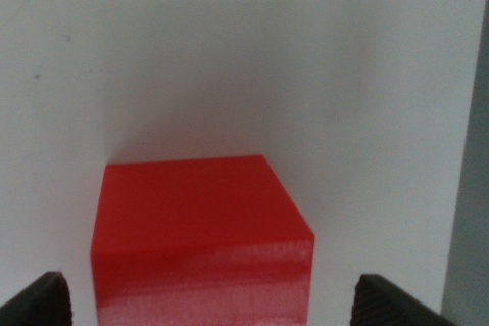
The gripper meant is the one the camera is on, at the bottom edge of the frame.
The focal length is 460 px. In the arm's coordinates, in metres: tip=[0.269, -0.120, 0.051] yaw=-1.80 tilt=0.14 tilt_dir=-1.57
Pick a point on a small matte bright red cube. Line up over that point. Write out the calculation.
Small matte bright red cube: at (200, 261)
Spot straight below the gripper: (209, 310)
Offset right in the image ≈ -0.005 m
Offset up in the image ≈ 0.021 m
Image right, in the arm's axes = (cos(yaw), sin(yaw)) = (cos(-1.80), sin(-1.80)) = (-0.227, -0.974)
Image up, in the arm's axes = (-sin(yaw), cos(yaw)) = (0.974, -0.227)
Move = offset right × image right + offset up × image up = -0.005 × (-0.227, -0.974) + 0.021 × (0.974, -0.227) = (0.022, 0.000) m
Goal = tip + move = (0.269, -0.120) + (0.022, 0.000) = (0.291, -0.120) m
Distance to move = √(0.022² + 0.000²) = 0.022 m
Lined up already (within 0.02 m)? 0.022 ≥ 0.02, so no
